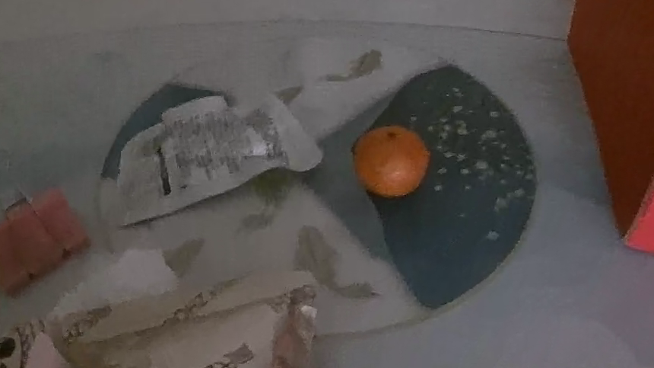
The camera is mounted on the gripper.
If I tell a helper to swap the orange at (388, 156) with the white printed food packet at (207, 146), in which direction would they carry the orange at (388, 156) across the image, right or left?

left

In the picture, if the orange at (388, 156) slid a little to the right, would the sideways gap between the orange at (388, 156) and the white printed food packet at (207, 146) widen?

yes

